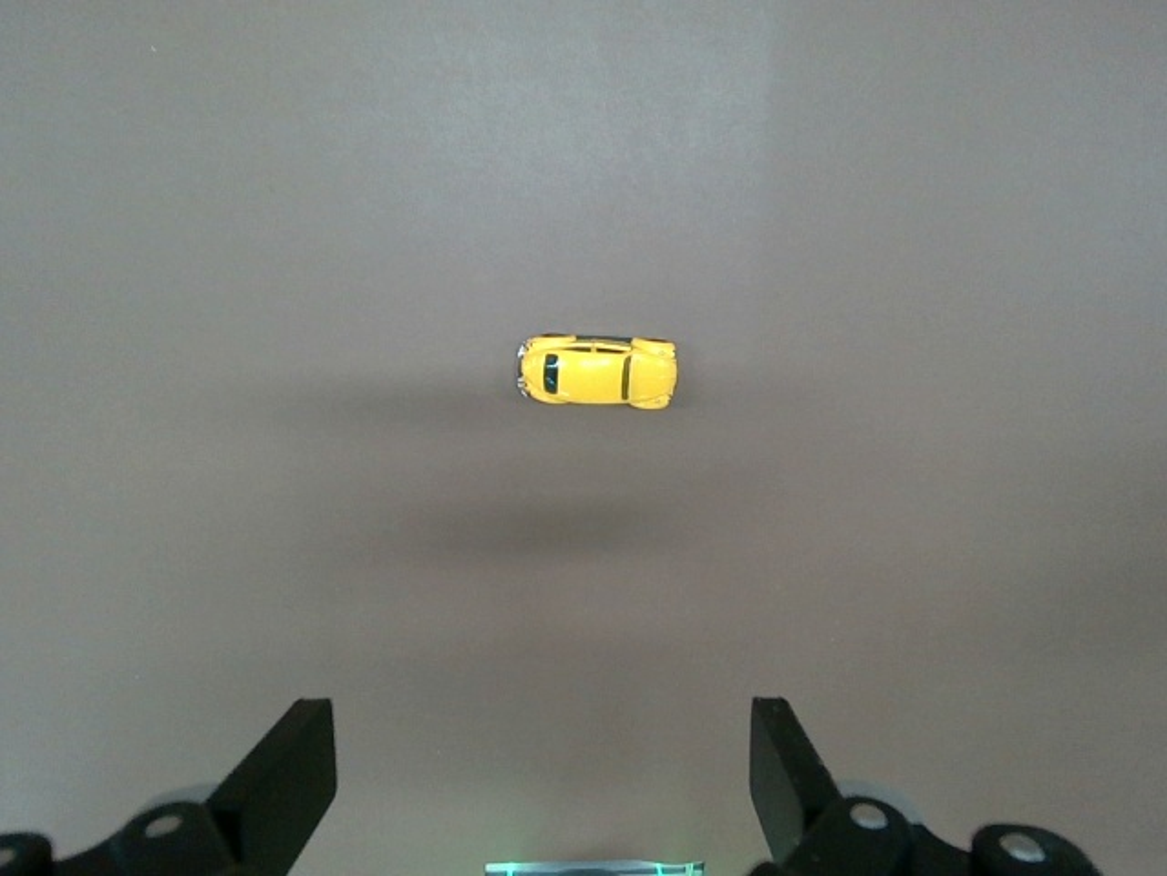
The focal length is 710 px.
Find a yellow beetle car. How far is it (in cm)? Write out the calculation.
Location: (566, 369)
Endpoints: (518, 367), (677, 374)
Size in the image = sqrt((677 - 518)^2 + (374 - 367)^2) = 159 px
Real size: about 10.7 cm
Distance from the camera = focal length * real size / size in the image = 710 * 10.7 / 159 = 47.8 cm
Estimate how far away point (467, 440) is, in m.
0.506
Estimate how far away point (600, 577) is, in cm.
54.1
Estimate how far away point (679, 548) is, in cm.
53.8
